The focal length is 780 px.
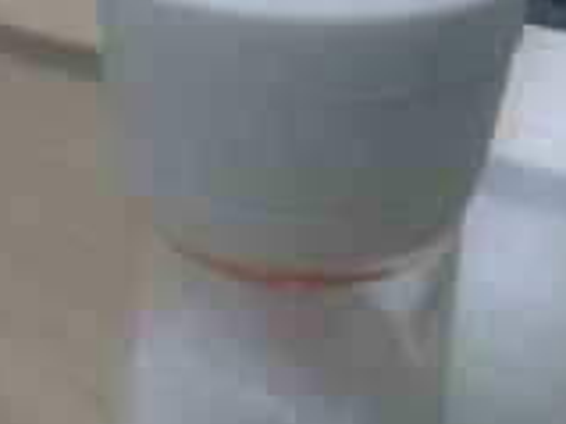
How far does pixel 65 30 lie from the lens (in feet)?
1.38

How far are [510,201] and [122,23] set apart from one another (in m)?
0.25

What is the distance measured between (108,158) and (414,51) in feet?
0.81

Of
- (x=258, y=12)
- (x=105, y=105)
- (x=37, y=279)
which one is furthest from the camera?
(x=105, y=105)

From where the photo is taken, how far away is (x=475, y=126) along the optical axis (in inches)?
4.11

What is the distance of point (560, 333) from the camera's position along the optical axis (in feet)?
0.86

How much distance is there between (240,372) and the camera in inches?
5.03

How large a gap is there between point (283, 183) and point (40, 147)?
0.25m

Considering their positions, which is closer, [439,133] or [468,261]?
[439,133]

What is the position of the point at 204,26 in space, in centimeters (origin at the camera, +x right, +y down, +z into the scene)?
(-0.9, -2.1, 8.8)

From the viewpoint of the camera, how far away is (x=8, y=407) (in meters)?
0.21

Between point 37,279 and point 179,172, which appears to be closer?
point 179,172

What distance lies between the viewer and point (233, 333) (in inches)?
4.85

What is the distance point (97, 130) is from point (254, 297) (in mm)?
240

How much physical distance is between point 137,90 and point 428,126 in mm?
37

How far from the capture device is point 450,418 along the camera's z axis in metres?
0.23

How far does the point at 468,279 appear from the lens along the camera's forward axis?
0.28 m

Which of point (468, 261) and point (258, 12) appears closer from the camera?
point (258, 12)

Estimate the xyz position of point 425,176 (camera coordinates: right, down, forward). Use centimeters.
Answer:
(1.8, -0.5, 10.2)

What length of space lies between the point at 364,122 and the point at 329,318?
38 millimetres

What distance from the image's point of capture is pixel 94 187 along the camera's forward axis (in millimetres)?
304

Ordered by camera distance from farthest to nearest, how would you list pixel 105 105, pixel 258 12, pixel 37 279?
pixel 105 105, pixel 37 279, pixel 258 12

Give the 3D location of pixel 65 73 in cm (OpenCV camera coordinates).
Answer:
(-11.1, -7.1, 38.1)
